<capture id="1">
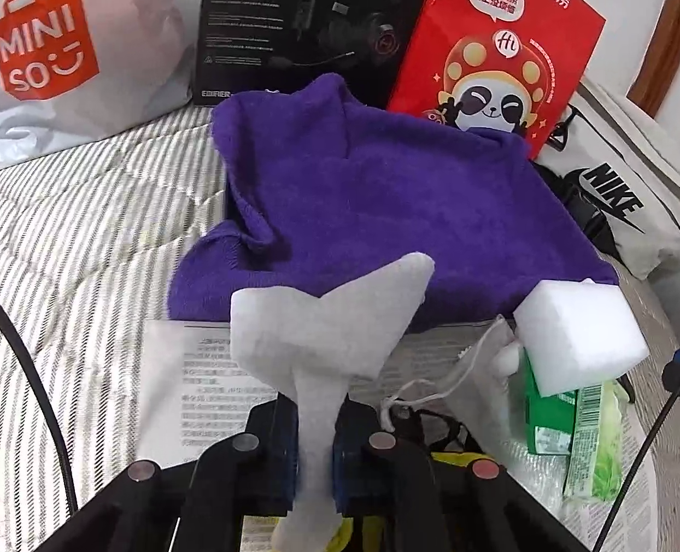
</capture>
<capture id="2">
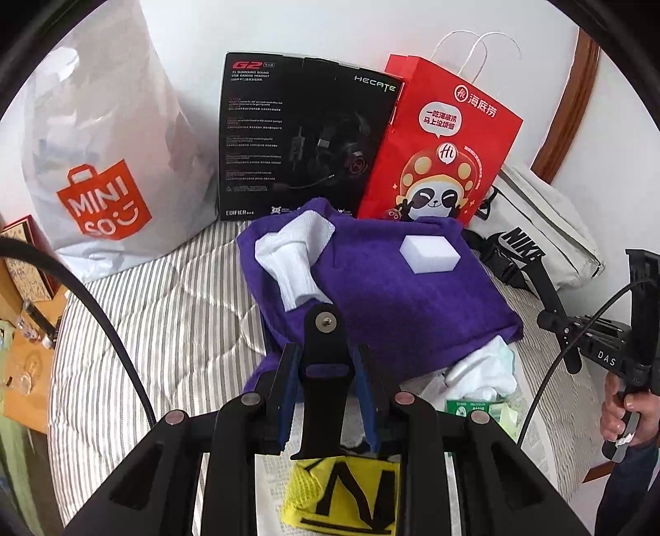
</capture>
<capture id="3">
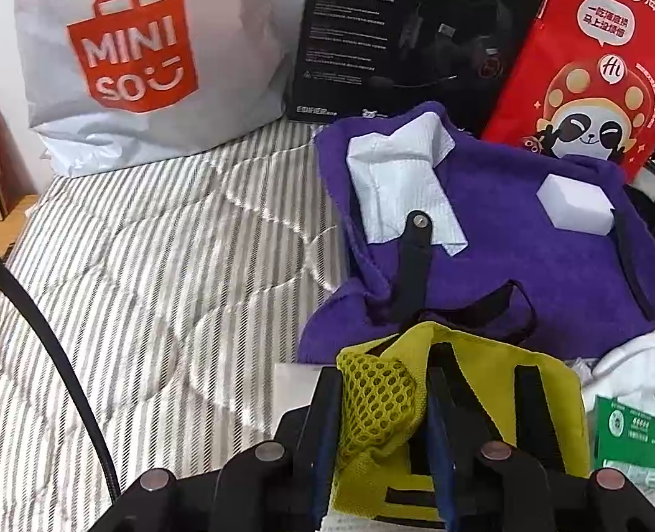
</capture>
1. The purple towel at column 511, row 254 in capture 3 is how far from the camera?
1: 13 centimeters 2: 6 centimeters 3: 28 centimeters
3
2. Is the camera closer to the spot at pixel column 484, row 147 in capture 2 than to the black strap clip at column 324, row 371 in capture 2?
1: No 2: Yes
1
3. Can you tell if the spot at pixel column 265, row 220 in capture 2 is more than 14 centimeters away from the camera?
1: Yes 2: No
1
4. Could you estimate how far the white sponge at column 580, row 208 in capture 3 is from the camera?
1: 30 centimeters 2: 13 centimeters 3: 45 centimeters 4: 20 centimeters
1
